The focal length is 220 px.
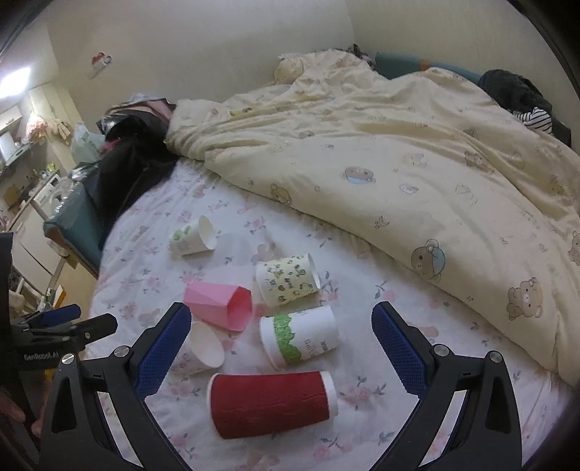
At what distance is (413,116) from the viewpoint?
407 millimetres

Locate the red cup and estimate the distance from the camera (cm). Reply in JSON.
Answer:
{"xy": [272, 403], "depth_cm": 17.5}

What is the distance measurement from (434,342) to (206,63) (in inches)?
62.09

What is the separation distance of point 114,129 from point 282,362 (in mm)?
1216

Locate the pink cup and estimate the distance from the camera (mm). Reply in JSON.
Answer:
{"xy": [219, 305], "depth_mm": 274}

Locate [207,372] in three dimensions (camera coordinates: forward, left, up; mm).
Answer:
(267, 104, -188)

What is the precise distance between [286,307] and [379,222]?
175 millimetres

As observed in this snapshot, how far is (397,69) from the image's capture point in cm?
76.7

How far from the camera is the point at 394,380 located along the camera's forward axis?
19.7 centimetres

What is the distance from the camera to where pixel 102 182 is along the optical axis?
528mm

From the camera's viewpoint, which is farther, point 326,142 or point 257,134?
point 257,134

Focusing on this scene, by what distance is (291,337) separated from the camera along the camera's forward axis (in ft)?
0.729

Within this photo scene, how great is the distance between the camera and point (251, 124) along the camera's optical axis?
614 millimetres

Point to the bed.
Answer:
(362, 429)

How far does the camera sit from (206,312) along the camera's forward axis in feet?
0.949

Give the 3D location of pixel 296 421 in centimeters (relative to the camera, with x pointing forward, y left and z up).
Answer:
(16.9, -1.6, -18.0)

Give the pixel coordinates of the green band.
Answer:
[284,339]

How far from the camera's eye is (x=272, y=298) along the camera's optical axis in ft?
0.919

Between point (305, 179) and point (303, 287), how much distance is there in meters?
0.191

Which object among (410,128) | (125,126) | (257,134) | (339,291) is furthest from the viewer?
(125,126)

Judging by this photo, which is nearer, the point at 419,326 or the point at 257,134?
the point at 419,326
